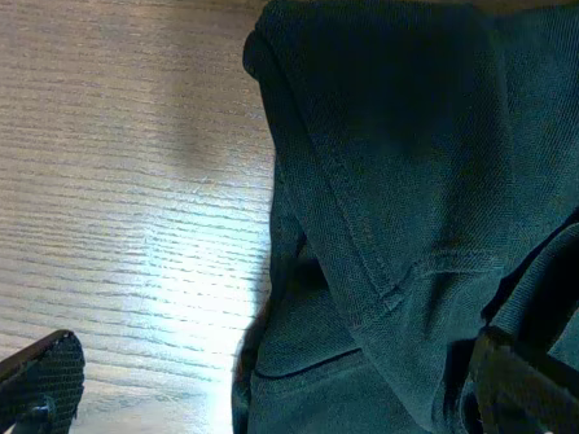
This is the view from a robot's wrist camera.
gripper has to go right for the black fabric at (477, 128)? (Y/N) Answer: Y
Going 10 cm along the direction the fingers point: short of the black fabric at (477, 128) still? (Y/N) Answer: N
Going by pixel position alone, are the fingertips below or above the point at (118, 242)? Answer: below
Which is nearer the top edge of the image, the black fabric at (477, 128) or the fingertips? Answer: the black fabric at (477, 128)
